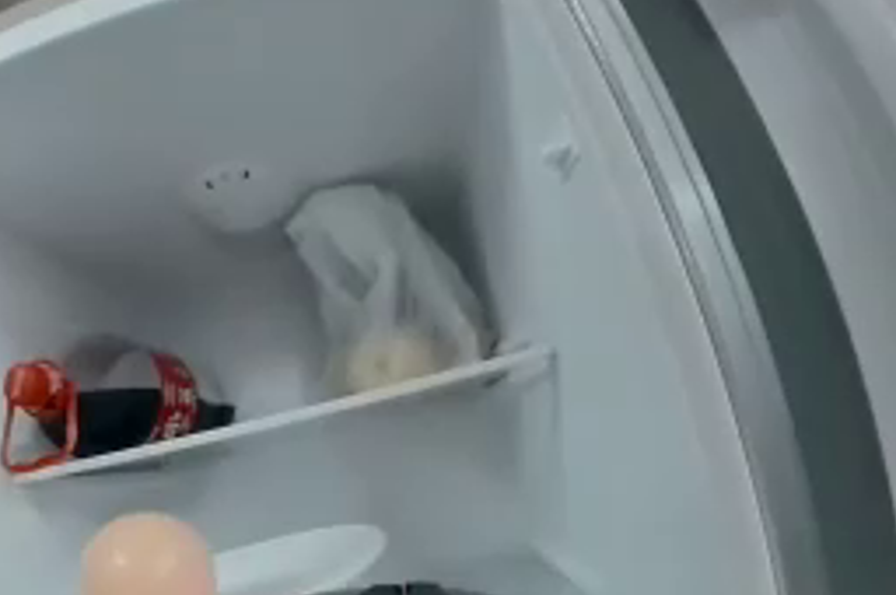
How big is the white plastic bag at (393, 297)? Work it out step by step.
Physical size ≈ 17.6 cm
Edge pixels: (359, 186), (418, 377)
Apparent size = √((418 - 359)² + (377 - 186)²) = 200 px
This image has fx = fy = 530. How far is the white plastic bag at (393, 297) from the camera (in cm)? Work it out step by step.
Distance from the camera = focal length × physical size / apparent size = 530 × 17.6 / 200 = 46.6 cm
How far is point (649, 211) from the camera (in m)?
0.213
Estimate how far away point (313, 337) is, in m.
0.641
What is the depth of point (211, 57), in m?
0.297
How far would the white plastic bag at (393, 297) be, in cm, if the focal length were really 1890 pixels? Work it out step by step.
Distance from the camera = focal length × physical size / apparent size = 1890 × 17.6 / 200 = 166.3 cm
